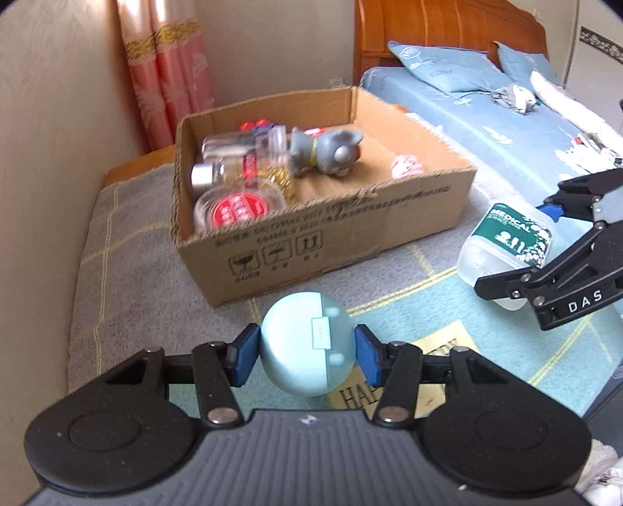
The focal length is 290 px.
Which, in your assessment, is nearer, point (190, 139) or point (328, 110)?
point (190, 139)

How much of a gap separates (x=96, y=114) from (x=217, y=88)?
953 mm

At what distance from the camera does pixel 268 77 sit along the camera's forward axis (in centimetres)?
118.3

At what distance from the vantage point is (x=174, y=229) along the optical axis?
174 mm

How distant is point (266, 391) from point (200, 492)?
15.6 centimetres

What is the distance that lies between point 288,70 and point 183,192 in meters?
1.30

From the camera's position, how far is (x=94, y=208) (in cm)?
32.1

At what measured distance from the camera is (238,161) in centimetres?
24.6

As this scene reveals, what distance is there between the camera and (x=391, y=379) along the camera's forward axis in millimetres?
77

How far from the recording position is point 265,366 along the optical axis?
0.453 ft

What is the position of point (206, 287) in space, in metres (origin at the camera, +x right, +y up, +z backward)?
(-0.074, -0.019, -0.202)

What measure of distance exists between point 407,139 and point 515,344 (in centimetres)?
24.5

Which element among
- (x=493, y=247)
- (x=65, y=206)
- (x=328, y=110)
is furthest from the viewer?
(x=328, y=110)

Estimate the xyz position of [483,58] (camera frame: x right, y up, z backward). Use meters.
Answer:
(0.946, 1.099, -1.069)

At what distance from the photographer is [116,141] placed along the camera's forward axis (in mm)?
453

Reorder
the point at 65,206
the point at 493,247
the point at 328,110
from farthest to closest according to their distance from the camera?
the point at 328,110 → the point at 65,206 → the point at 493,247

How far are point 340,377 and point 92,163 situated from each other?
0.45 meters

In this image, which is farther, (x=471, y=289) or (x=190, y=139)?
(x=190, y=139)

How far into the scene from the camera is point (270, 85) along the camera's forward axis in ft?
3.98

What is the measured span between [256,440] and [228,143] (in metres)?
0.28

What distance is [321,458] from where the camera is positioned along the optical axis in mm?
47

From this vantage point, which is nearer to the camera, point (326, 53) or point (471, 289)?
point (471, 289)

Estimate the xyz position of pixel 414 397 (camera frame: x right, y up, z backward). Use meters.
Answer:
(0.028, -0.035, -0.066)
